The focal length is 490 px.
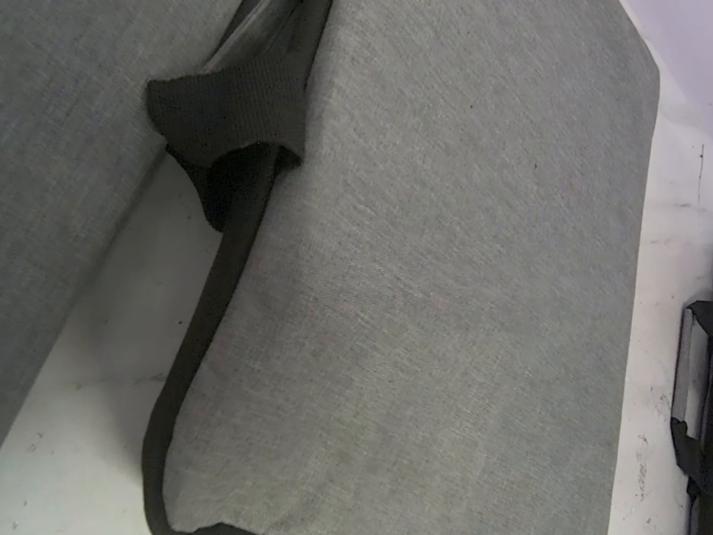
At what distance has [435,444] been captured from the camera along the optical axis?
0.197 metres

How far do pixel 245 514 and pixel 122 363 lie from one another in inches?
2.67

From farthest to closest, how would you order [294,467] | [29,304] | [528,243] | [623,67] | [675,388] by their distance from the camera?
[675,388]
[623,67]
[528,243]
[294,467]
[29,304]

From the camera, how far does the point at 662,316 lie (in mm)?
468

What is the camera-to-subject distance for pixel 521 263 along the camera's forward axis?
0.807 ft

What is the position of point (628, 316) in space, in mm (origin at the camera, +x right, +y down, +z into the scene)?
(175, 32, 336)

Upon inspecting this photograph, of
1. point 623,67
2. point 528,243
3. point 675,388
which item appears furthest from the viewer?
point 675,388

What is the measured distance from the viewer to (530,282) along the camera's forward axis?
0.251 m

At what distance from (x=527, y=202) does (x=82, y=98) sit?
0.198 meters

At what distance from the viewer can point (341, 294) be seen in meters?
0.165

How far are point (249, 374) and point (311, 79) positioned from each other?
9.4cm

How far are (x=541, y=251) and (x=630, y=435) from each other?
0.757 ft

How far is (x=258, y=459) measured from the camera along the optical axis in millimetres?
146

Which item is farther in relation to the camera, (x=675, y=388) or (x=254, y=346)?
(x=675, y=388)

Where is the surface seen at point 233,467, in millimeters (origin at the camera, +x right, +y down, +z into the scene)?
(-37, 56, 141)

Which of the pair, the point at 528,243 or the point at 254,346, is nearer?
the point at 254,346

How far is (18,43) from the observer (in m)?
0.137

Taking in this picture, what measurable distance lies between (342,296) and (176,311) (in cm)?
6.8

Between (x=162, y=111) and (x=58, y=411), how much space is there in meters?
0.098

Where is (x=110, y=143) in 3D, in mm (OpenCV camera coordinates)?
(-76, -35, 151)

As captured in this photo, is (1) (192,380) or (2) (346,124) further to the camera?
(2) (346,124)

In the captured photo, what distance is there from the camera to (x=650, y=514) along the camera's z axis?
40.7 centimetres

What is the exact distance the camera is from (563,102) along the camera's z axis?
30.0 cm
